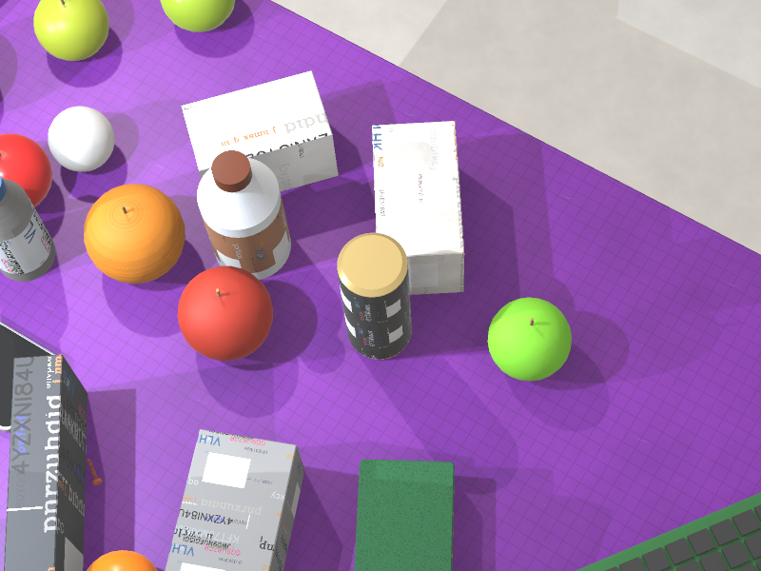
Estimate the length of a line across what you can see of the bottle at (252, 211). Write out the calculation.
True size ≈ 6.4 cm
Edges: (205, 227), (281, 202)
Size in the image = √((281 - 205)² + (227 - 202)²) = 80 px
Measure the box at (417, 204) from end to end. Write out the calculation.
True size ≈ 14.1 cm
Edges: (413, 123), (423, 293)
Size in the image = √((423 - 413)² + (293 - 123)²) = 170 px
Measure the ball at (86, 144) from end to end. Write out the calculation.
True size ≈ 5.6 cm
Edges: (57, 115), (104, 162)
Size in the image = √((104 - 57)² + (162 - 115)²) = 66 px
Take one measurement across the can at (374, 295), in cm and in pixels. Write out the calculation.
True size ≈ 5.1 cm
Edges: (343, 298), (409, 293)
Size in the image = √((409 - 343)² + (298 - 293)²) = 66 px
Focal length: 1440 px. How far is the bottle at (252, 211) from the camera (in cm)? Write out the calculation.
Depth = focal length · true size / size in the image = 1440 · 6.4 / 80 = 115.2 cm
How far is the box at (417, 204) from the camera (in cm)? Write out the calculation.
Depth = focal length · true size / size in the image = 1440 · 14.1 / 170 = 119.4 cm
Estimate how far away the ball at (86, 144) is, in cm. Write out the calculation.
Depth = focal length · true size / size in the image = 1440 · 5.6 / 66 = 122.2 cm
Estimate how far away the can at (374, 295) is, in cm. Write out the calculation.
Depth = focal length · true size / size in the image = 1440 · 5.1 / 66 = 111.3 cm
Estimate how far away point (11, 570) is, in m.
1.03
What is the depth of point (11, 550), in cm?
104.1
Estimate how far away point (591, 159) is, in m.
2.04
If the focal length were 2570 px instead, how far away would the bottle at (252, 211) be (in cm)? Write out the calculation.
Depth = focal length · true size / size in the image = 2570 · 6.4 / 80 = 205.6 cm
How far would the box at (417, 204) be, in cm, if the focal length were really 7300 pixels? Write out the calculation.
Depth = focal length · true size / size in the image = 7300 · 14.1 / 170 = 605.5 cm
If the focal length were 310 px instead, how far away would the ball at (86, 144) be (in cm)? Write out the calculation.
Depth = focal length · true size / size in the image = 310 · 5.6 / 66 = 26.3 cm
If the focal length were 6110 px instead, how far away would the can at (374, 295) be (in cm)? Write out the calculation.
Depth = focal length · true size / size in the image = 6110 · 5.1 / 66 = 472.1 cm
